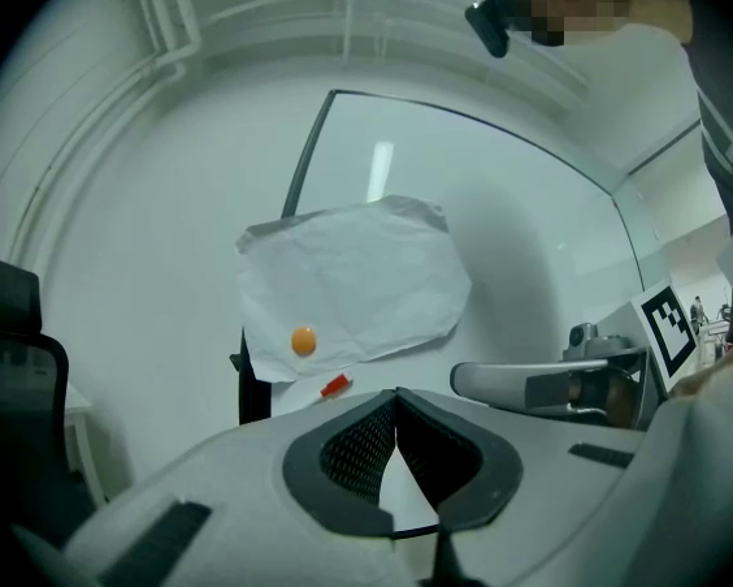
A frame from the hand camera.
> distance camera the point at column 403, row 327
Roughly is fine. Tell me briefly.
About 24 cm from the camera.
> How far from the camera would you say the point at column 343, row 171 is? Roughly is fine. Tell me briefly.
It's 30 cm away.
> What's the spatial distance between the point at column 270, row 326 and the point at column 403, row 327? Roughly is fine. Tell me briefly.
That's roughly 16 cm.
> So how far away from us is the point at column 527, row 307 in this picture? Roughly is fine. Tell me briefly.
Looks like 26 cm.
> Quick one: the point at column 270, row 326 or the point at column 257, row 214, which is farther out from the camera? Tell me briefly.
The point at column 257, row 214 is farther.
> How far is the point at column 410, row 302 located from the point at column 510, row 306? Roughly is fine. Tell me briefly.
Approximately 17 cm.
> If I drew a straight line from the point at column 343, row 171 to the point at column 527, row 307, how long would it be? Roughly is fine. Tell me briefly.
38 cm
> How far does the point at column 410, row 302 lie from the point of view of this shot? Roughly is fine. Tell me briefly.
About 24 cm from the camera.
